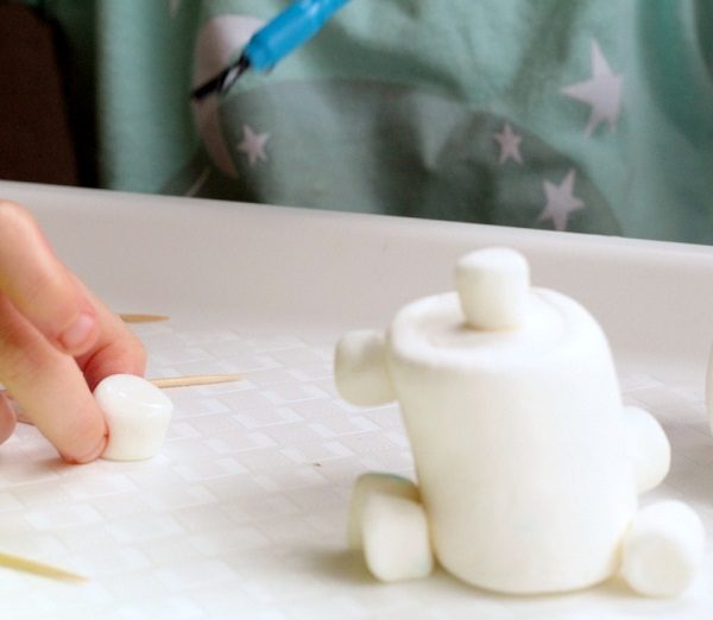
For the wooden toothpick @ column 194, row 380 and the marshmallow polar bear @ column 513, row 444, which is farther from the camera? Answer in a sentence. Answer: When the wooden toothpick @ column 194, row 380 and the marshmallow polar bear @ column 513, row 444 are compared by camera distance, the farther is the wooden toothpick.
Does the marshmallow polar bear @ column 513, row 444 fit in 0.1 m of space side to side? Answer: yep
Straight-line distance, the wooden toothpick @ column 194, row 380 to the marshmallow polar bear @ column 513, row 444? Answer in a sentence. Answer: Measured point to point, the wooden toothpick @ column 194, row 380 and the marshmallow polar bear @ column 513, row 444 are 3.4 in apart.
